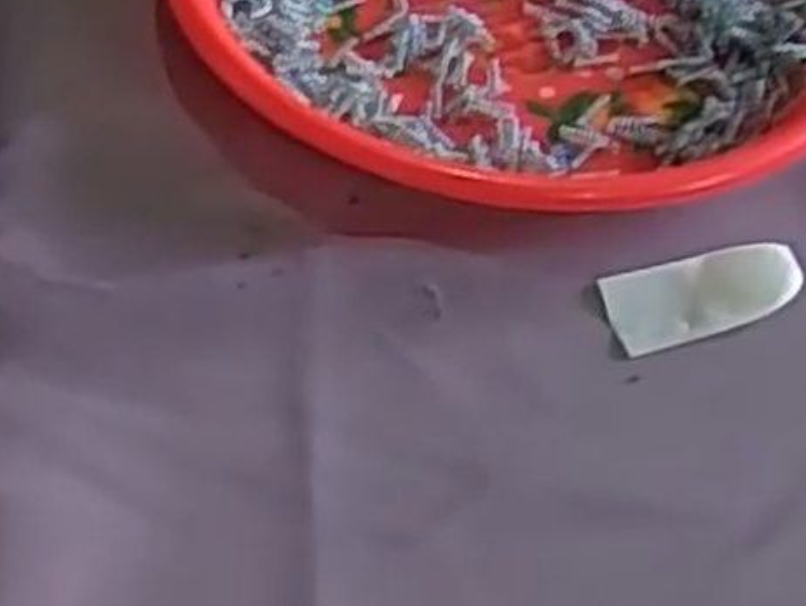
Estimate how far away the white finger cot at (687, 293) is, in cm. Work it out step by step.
Opposite edges: (606, 321), (801, 268)
Real span: about 5.7 cm
Span in the image = sqrt((801 - 606)^2 + (321 - 268)^2) = 202 px
Focal length: about 1390 px
Depth = focal length * real span / span in the image = 1390 * 5.7 / 202 = 39.2 cm
